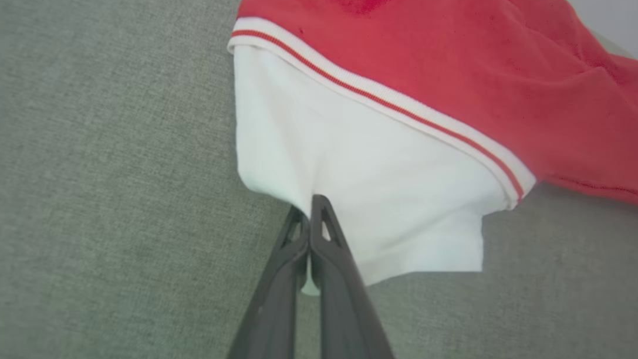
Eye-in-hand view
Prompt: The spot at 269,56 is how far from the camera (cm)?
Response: 14.8 cm

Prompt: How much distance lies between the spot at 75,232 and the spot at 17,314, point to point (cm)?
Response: 3.5 cm

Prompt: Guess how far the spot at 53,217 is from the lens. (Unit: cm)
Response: 10.2 cm

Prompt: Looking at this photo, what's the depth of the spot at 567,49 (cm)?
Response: 22.3 cm

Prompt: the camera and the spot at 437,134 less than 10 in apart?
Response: yes

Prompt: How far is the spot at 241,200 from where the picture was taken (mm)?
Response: 124 mm

